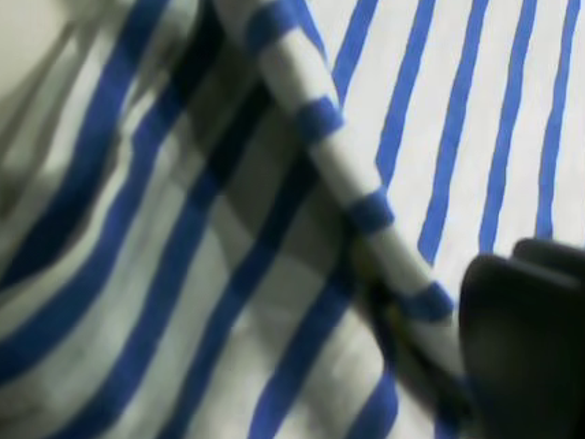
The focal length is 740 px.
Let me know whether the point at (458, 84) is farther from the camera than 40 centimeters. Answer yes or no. No.
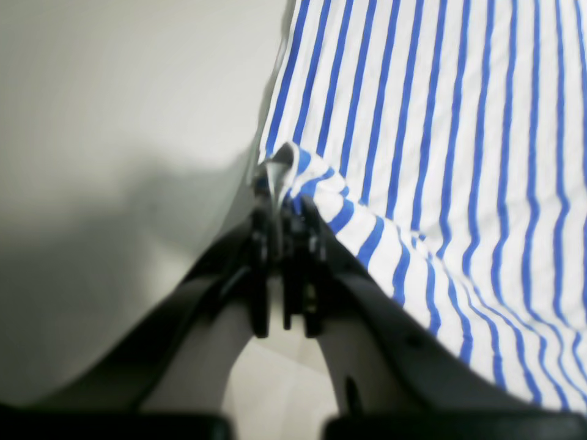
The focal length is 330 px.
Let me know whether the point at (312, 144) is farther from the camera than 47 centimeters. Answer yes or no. No.
